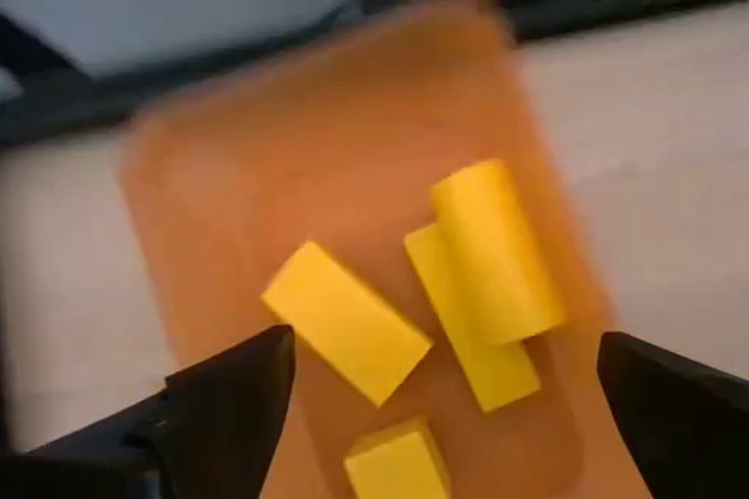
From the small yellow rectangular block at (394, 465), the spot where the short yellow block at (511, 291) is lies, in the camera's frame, 4 cm right, 6 cm up and 2 cm back.
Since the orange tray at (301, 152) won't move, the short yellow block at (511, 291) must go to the left in the image to meet it.
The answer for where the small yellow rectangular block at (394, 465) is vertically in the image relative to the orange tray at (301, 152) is down.
